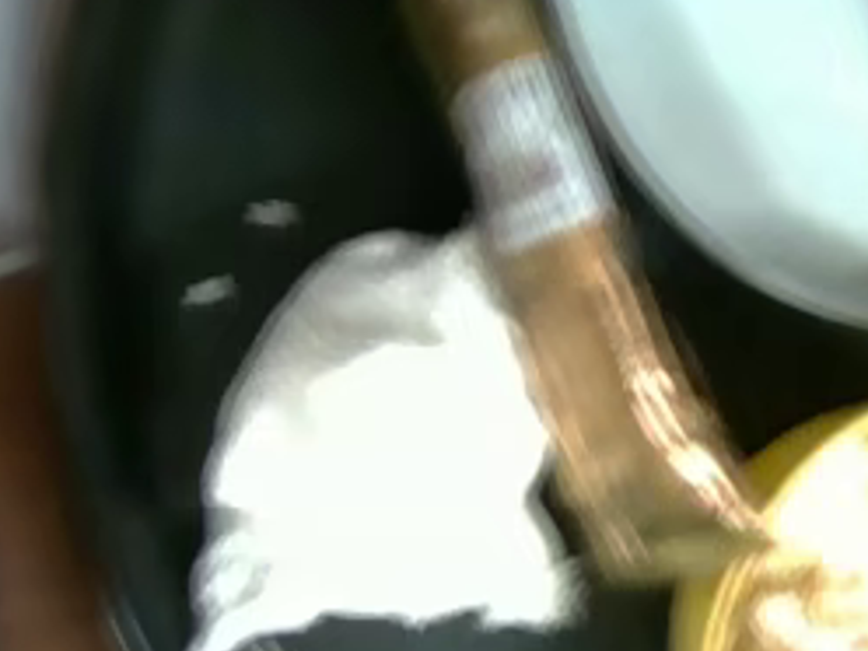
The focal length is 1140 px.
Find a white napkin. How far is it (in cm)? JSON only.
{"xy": [376, 456], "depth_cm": 21.1}
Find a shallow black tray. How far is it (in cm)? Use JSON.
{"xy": [243, 92], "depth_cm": 22.9}
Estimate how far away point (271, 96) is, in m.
0.230
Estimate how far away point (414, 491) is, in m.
0.217
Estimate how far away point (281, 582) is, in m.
0.223
